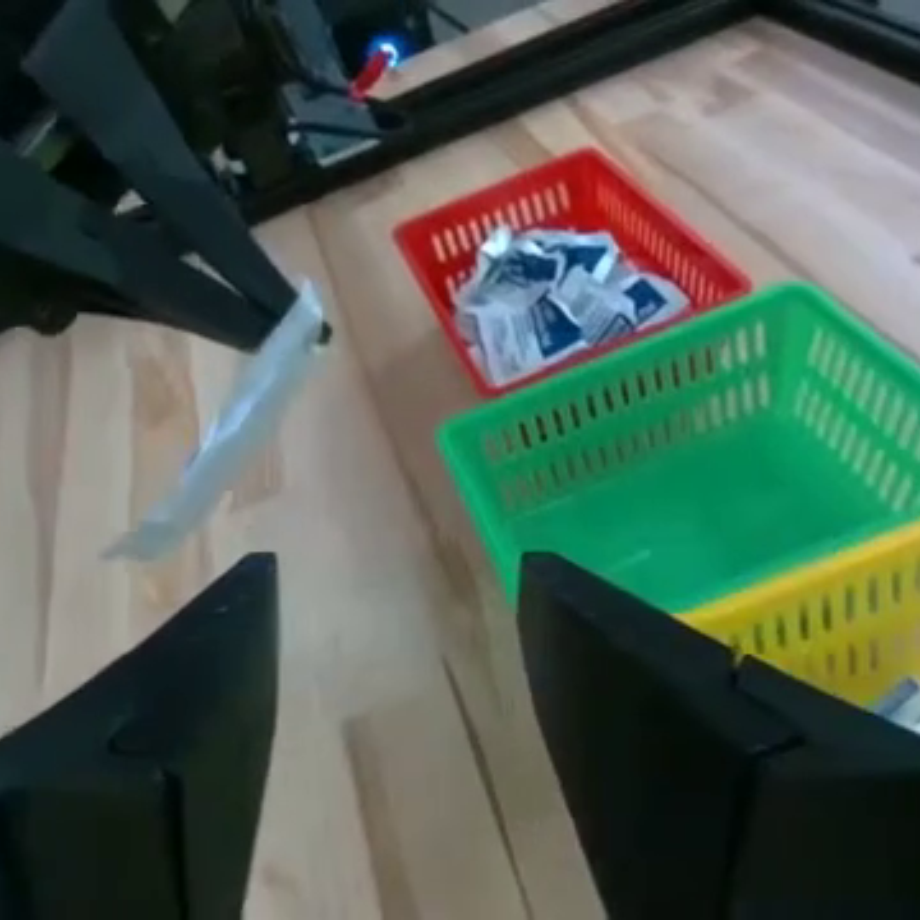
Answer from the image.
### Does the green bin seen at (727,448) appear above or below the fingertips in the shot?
above

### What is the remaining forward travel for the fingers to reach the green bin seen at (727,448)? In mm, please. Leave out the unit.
221

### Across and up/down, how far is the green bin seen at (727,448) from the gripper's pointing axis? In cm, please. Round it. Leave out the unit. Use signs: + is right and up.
(+15, -6)

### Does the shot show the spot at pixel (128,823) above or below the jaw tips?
below

